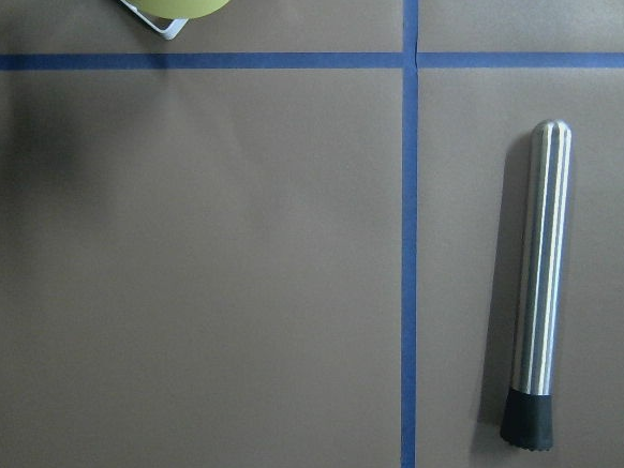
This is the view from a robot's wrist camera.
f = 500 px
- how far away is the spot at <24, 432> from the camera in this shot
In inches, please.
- Approx. 13 in.
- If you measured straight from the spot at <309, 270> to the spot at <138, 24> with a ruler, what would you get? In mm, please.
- Approx. 190 mm.
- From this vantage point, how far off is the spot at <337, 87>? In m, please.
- Approx. 0.32 m.
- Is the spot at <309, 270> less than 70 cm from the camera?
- Yes.
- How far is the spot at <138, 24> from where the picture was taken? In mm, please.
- Approx. 315 mm.
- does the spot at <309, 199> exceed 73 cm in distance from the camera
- No.
